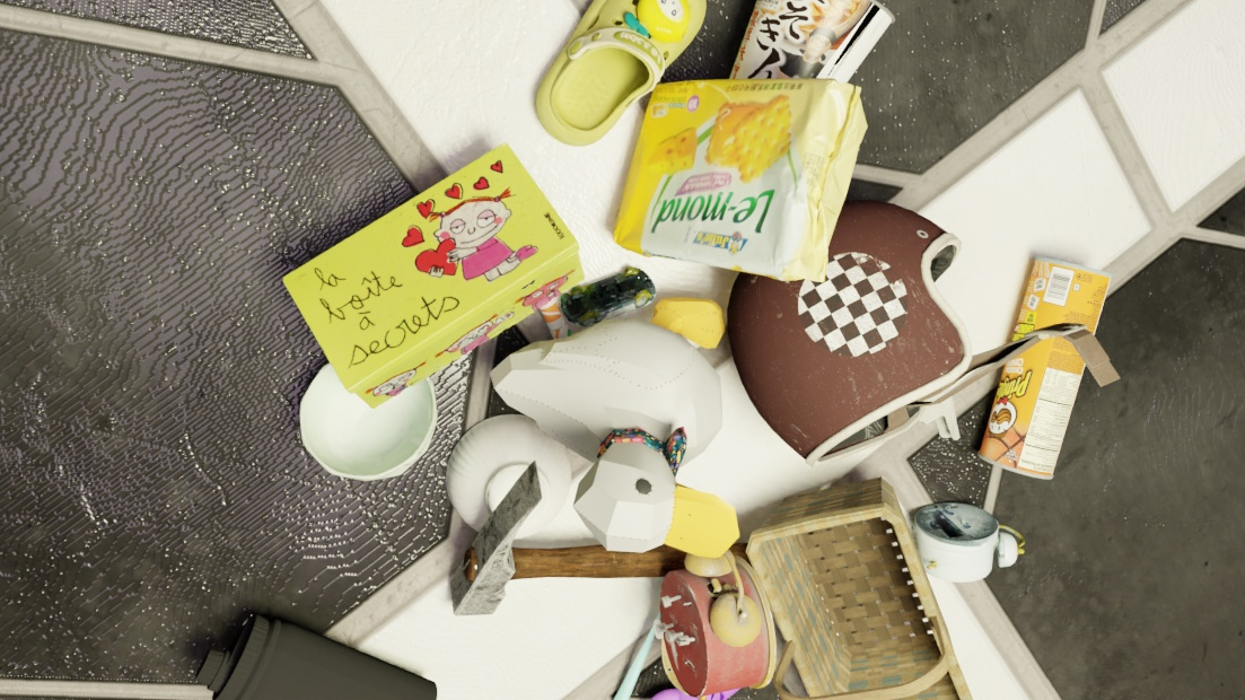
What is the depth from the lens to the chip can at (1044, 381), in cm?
106.1
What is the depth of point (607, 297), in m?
0.944
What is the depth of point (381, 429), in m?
0.870
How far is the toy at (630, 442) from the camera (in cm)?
86.5
